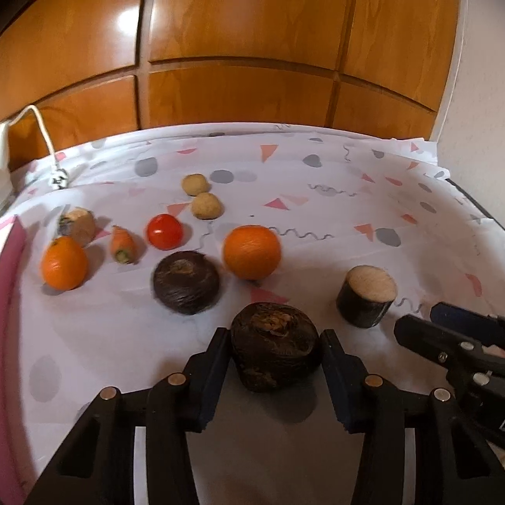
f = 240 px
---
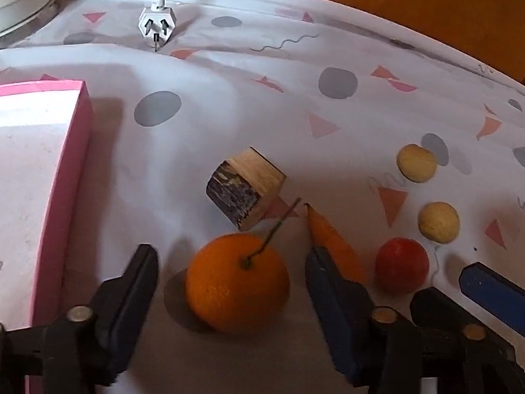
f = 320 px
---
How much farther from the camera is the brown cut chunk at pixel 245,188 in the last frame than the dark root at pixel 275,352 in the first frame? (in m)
0.040

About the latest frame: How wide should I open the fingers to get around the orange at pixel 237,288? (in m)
0.039

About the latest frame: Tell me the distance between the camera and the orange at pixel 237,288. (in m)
0.107

